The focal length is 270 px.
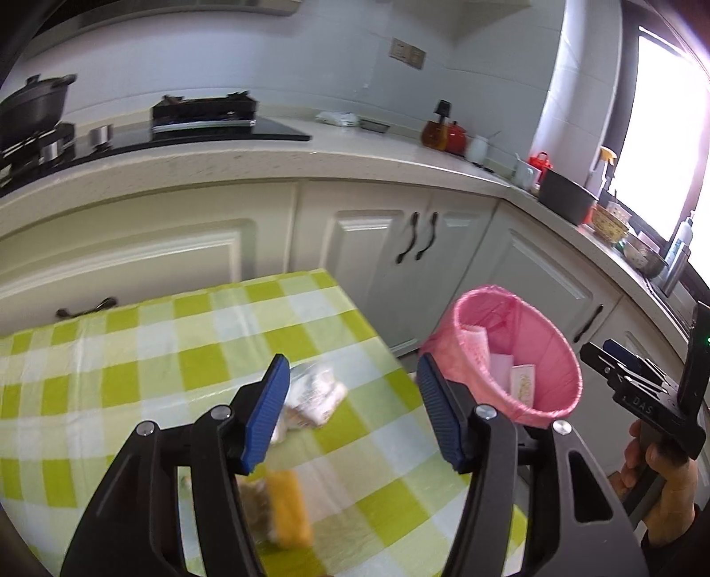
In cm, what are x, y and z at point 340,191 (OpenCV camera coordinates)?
(-2.1, -16.1, 41.9)

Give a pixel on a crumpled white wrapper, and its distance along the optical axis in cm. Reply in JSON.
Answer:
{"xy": [317, 393], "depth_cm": 23.8}

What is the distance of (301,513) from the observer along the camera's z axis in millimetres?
148

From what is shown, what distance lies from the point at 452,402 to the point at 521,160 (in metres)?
0.91

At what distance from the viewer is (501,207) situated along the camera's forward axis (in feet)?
2.24

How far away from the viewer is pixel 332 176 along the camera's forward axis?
14.23 inches

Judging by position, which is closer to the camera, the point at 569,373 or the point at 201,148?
the point at 201,148

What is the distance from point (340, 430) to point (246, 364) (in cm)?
13.0

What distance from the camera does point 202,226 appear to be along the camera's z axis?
0.33 metres

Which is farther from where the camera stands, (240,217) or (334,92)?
(334,92)

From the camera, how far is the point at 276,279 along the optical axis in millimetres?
423

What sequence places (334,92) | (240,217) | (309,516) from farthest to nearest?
1. (334,92)
2. (240,217)
3. (309,516)

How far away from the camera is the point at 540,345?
0.39 metres

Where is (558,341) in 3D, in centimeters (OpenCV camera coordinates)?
(33.9, 8.1, 35.7)

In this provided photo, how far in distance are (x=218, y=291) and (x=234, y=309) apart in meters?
0.05

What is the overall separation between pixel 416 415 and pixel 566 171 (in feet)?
4.08

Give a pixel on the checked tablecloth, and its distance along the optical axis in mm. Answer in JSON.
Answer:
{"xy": [133, 355], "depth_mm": 248}

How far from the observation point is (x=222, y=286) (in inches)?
14.99

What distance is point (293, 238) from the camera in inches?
17.07

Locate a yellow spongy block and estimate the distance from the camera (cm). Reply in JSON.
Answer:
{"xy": [291, 511], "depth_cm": 14.6}
